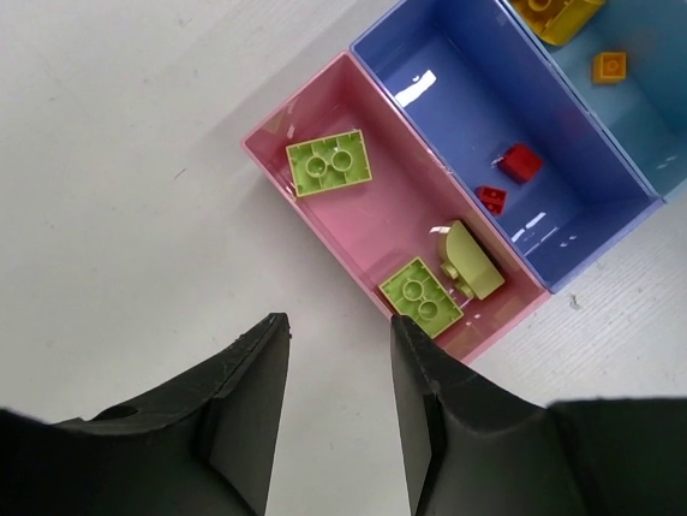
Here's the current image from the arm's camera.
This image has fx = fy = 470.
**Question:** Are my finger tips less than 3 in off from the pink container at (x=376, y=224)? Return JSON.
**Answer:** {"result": false}

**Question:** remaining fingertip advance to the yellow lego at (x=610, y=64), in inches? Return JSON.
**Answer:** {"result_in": 8.1}

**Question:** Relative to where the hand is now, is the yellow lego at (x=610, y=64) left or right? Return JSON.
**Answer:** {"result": "right"}

